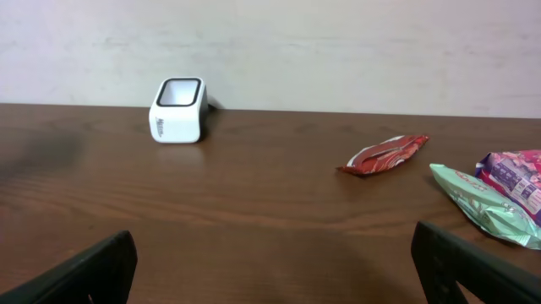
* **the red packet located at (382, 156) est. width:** 4 cm
